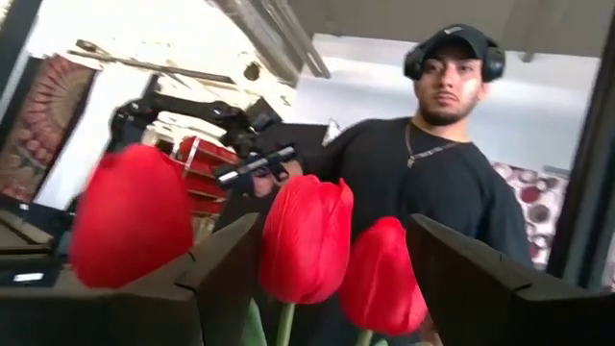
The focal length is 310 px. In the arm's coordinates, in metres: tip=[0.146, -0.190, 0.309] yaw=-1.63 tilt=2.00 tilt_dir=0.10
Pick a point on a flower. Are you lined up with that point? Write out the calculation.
Flower: at (306, 232)
Spot straight below the gripper: (336, 237)
Error right in the image ≈ -0.011 m
Error up in the image ≈ -0.005 m
Image right, in the arm's axes = (cos(yaw), sin(yaw)) = (cos(-1.63), sin(-1.63)) = (-0.059, -0.998)
Image up, in the arm's axes = (-sin(yaw), cos(yaw)) = (0.998, -0.059)
Move = error right × image right + error up × image up = -0.011 × (-0.059, -0.998) + (-0.005) × (0.998, -0.059) = (-0.004, 0.011) m
Goal = tip + move = (0.146, -0.190) + (-0.004, 0.011) = (0.142, -0.179) m
Distance to move = √((-0.004)² + 0.011²) = 0.012 m
Lined up (within 0.02 m)? 0.012 < 0.02, so yes
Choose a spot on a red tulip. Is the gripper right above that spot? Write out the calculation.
Red tulip: at (381, 297)
Spot straight below the gripper: (336, 237)
Error right in the image ≈ 0.024 m
Error up in the image ≈ 0.011 m, ignoring height (the point only appears below the landing spot because of the viewpoint)
Image right, in the arm's axes = (cos(yaw), sin(yaw)) = (cos(-1.63), sin(-1.63)) = (-0.059, -0.998)
Image up, in the arm's axes = (-sin(yaw), cos(yaw)) = (0.998, -0.059)
Move = error right × image right + error up × image up = 0.024 × (-0.059, -0.998) + 0.011 × (0.998, -0.059) = (0.010, -0.025) m
Goal = tip + move = (0.146, -0.190) + (0.010, -0.025) = (0.156, -0.215) m
Distance to move = √(0.010² + (-0.025)²) = 0.027 m
Lined up (within 0.02 m)? 0.027 ≥ 0.02, so no
